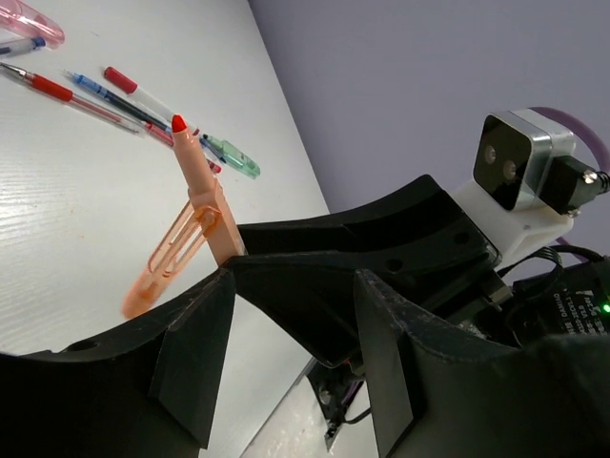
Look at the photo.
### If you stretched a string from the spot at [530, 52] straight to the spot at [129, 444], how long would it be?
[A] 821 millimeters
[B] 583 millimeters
[A]

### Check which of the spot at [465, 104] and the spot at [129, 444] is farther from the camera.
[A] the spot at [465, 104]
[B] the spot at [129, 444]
[A]

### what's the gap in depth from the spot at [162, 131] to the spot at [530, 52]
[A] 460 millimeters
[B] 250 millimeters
[B]

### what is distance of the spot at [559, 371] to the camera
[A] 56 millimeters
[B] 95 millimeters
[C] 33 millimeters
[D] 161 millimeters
[C]

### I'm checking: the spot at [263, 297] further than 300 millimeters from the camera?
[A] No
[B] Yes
[A]

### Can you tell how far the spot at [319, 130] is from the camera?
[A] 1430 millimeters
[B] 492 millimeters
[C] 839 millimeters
[C]

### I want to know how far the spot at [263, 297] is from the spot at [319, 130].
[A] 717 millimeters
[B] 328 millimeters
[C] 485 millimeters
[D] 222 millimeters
[A]

